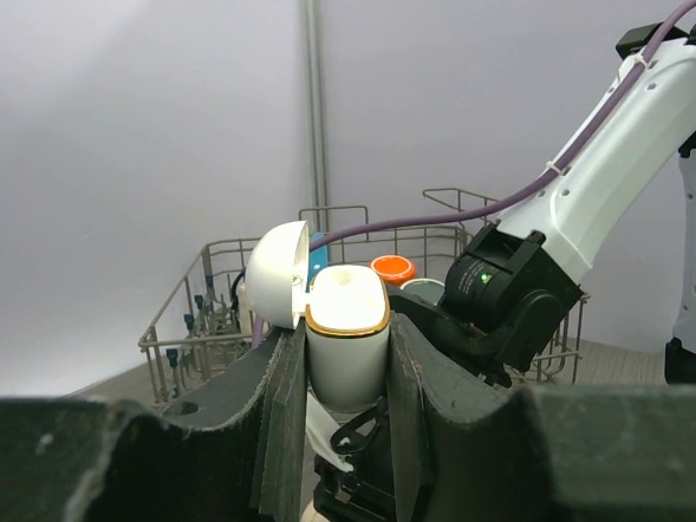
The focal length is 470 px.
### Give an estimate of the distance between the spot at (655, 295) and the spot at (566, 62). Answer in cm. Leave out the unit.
39.3

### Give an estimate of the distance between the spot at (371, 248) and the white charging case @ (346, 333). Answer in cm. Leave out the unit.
92.5

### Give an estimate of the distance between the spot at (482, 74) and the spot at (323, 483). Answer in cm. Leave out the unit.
72.1

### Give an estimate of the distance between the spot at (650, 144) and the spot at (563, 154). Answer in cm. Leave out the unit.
5.5

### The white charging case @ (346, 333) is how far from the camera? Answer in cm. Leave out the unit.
11.3

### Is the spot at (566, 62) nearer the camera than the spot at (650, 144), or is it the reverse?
spot at (650, 144)

